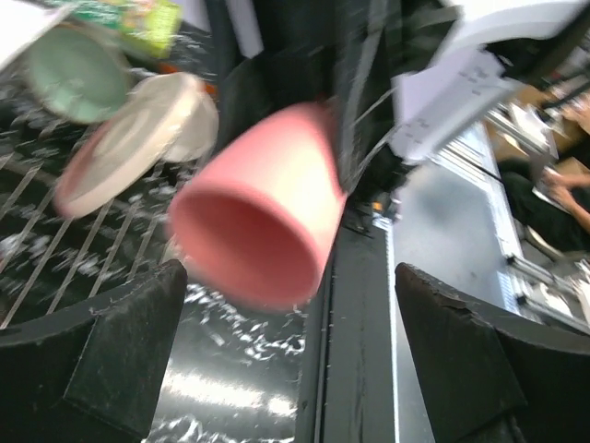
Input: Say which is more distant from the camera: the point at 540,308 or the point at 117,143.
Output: point at 540,308
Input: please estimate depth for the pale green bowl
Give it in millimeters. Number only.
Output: 457
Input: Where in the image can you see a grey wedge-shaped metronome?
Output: not in this picture
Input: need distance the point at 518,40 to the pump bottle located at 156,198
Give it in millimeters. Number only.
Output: can't see any pump bottle
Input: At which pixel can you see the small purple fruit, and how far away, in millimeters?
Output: not in view
